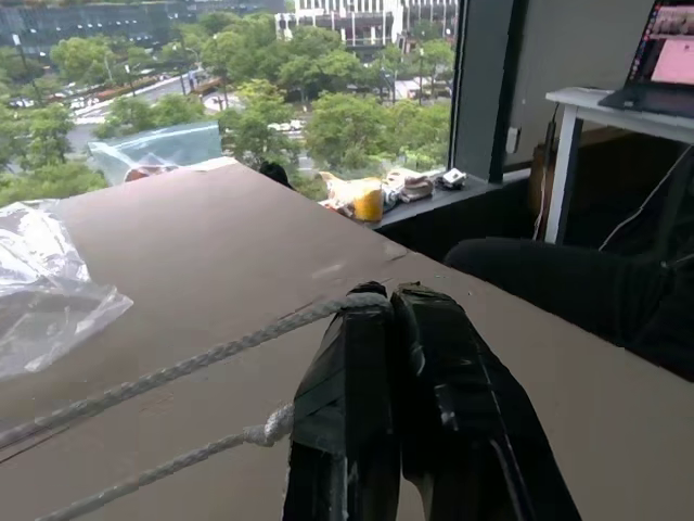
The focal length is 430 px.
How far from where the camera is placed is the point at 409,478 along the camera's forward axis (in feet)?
0.22

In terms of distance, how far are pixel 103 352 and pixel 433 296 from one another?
290 mm

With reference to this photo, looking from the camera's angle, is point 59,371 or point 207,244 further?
point 207,244

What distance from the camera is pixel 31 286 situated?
323 millimetres

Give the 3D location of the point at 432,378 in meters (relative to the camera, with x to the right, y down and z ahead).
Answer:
(0.013, 0.018, 0.064)

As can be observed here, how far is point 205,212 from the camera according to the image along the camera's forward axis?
527 mm

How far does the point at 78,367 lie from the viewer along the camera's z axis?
0.948 ft

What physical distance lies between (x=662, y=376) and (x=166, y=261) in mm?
402

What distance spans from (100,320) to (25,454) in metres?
0.10

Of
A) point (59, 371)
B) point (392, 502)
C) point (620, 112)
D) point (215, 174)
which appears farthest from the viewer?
point (620, 112)

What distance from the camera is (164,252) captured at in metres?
0.43

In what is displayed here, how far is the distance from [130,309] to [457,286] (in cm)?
26.6

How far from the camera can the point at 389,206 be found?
3.316 feet

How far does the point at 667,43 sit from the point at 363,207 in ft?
2.86

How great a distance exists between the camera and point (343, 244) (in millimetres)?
434

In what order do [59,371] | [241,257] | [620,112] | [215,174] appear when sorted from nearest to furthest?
[59,371] < [241,257] < [215,174] < [620,112]

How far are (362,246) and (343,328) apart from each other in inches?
14.01

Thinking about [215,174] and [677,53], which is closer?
[215,174]

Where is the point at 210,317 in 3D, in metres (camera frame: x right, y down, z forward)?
(-0.101, 0.045, 0.335)

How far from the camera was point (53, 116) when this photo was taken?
3.288 feet

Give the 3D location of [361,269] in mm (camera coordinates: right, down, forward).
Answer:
(19, 9, 391)

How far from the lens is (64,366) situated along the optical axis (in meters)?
0.29
